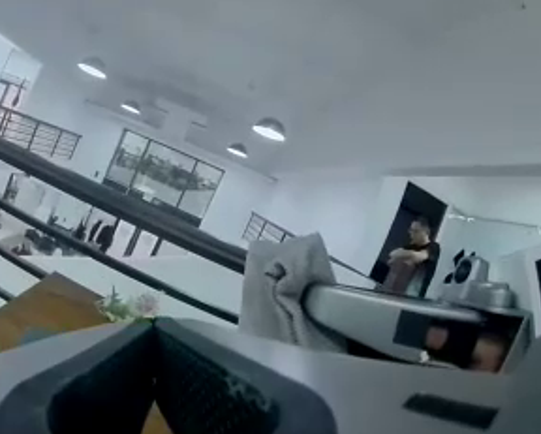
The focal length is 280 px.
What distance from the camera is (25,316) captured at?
438mm

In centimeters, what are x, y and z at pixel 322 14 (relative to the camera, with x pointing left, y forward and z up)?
(-74.7, 292.7, 221.8)

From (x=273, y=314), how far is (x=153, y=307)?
0.595 metres

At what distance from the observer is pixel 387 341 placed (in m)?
0.172

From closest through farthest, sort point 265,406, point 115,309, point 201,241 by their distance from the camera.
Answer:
point 265,406 < point 115,309 < point 201,241

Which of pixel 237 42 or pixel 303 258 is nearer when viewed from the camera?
pixel 303 258

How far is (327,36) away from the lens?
3.236 m

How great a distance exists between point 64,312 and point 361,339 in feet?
2.163

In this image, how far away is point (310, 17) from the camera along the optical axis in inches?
118.87

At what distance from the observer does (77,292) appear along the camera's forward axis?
25.61 inches

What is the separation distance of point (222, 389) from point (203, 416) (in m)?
0.016

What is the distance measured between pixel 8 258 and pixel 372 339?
112.3 cm

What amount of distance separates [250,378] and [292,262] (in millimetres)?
122

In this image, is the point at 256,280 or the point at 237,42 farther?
the point at 237,42

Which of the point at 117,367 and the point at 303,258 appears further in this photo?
the point at 303,258

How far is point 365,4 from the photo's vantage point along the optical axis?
2663mm

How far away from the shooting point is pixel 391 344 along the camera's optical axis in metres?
0.171

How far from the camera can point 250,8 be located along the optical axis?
3011 millimetres

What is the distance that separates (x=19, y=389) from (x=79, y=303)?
72.8 centimetres

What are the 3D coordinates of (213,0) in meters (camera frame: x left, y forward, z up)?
(0.502, 2.958, 2.678)

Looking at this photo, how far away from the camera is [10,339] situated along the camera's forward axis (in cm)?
36.3

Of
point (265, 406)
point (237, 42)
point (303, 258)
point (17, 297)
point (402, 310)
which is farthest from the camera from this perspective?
point (237, 42)

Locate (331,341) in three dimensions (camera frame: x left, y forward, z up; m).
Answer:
(-0.042, 0.189, -0.078)
